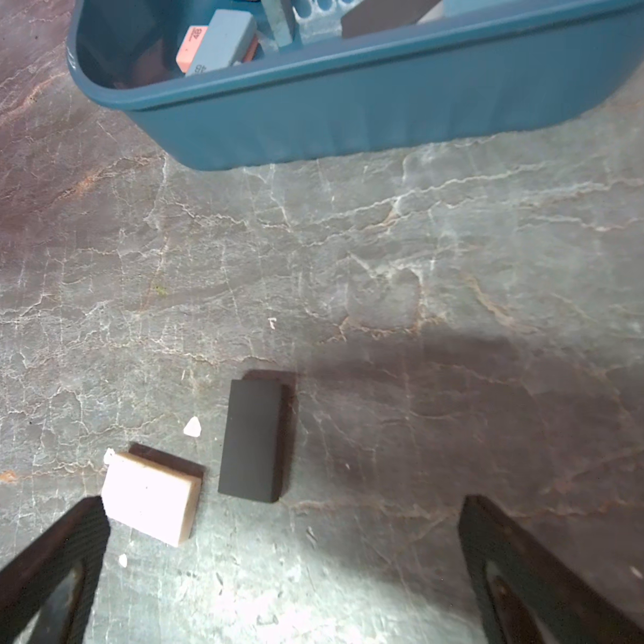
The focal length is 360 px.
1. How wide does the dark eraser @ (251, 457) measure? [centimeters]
Roughly 2.5 cm.
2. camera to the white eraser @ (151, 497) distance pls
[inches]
That's 6.2 in.
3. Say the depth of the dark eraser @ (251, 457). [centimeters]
About 14.9 cm.
